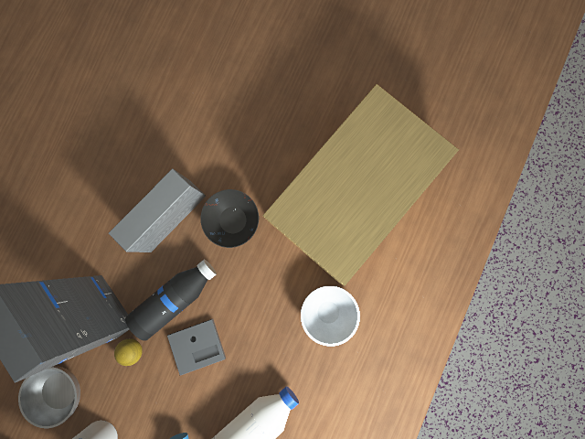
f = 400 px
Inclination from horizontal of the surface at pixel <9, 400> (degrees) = 0
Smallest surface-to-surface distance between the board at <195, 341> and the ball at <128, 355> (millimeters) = 41
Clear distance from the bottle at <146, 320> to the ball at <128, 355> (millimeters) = 15
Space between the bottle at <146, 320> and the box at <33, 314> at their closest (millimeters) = 8
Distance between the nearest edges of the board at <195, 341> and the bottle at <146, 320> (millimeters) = 16
